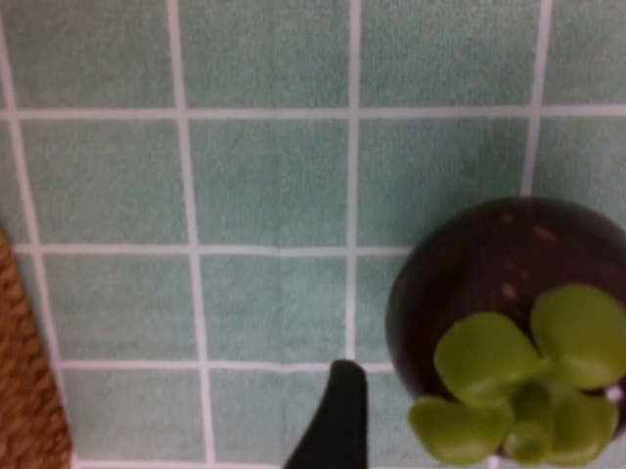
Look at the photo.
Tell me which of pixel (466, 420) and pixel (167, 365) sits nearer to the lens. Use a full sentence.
Of pixel (466, 420) and pixel (167, 365), nearest the camera position is pixel (466, 420).
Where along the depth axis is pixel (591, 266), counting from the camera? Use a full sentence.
The camera is separated from pixel (591, 266) by 0.129 meters.
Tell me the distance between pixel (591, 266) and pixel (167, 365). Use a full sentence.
The real-world distance between pixel (591, 266) and pixel (167, 365) is approximately 0.134 meters.
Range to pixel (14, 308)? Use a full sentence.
Pixel (14, 308) is at a depth of 0.183 meters.
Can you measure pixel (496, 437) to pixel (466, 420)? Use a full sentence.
The Euclidean distance from pixel (496, 437) to pixel (466, 420) measures 0.007 meters.
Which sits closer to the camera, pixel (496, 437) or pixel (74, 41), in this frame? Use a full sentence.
Looking at pixel (496, 437) and pixel (74, 41), the camera sits closer to pixel (496, 437).
